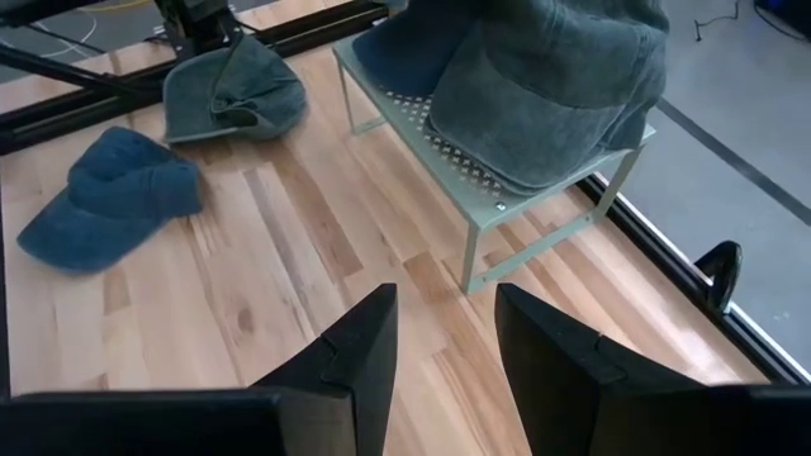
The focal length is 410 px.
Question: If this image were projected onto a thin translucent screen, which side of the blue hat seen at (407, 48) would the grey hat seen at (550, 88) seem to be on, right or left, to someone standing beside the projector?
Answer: Right.

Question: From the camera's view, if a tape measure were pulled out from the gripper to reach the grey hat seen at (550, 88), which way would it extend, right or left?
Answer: Right.

